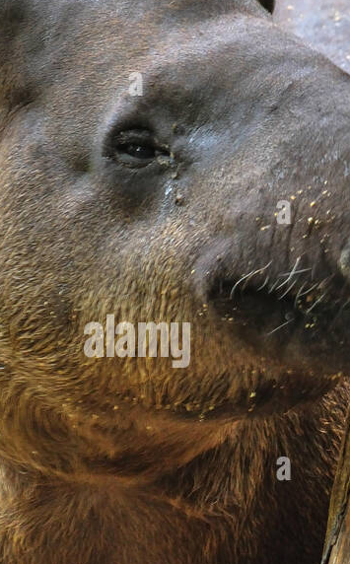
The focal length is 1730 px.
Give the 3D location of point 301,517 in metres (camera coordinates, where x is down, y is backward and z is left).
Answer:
(0.53, -3.87, -0.28)

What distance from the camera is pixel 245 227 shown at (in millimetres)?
2960

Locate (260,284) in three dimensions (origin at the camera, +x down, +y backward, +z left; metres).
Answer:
(0.00, -2.95, -0.15)

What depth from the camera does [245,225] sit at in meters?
2.96

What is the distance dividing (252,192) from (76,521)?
3.75 feet

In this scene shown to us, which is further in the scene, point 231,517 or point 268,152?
point 231,517

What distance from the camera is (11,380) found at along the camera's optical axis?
352 centimetres

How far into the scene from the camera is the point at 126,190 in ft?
10.7

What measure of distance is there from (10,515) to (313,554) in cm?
69

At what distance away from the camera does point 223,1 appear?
3491 mm

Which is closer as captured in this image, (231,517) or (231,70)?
(231,70)

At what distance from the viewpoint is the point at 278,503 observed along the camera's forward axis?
3.85 m

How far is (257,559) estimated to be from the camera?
153 inches

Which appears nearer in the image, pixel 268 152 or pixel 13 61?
pixel 268 152

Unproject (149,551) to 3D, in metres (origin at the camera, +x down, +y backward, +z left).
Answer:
(0.60, -3.83, 0.06)

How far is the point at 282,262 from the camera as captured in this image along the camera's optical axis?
2.88 m

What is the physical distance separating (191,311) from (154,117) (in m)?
0.38

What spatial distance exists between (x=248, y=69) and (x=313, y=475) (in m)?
1.13

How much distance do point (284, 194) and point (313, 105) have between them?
0.17 metres

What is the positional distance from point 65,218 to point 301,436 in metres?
0.85

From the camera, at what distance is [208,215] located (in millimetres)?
3060
